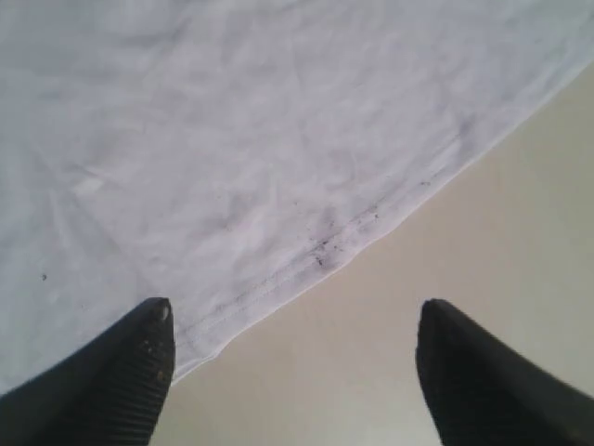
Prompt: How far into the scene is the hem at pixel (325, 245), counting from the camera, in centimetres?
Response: Roughly 29.3 centimetres.

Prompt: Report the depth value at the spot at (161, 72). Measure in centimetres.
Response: Roughly 27.0 centimetres.

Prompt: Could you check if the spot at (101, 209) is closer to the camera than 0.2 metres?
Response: No.

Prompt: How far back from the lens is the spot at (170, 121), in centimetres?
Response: Roughly 27.3 centimetres.

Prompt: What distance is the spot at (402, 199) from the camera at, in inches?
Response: Roughly 11.9 inches.

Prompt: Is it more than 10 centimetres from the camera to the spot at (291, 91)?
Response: Yes.

